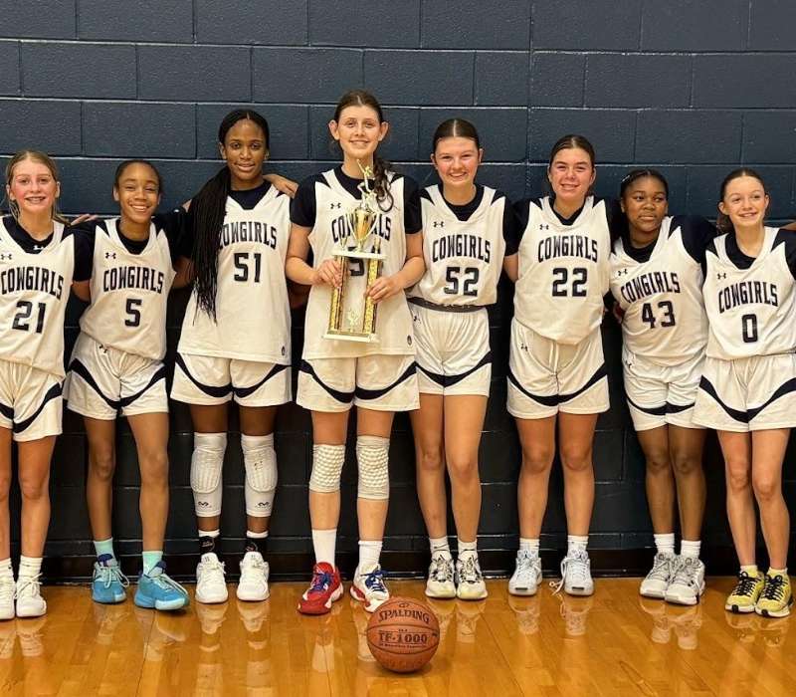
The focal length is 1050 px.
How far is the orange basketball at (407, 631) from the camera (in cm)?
294.7
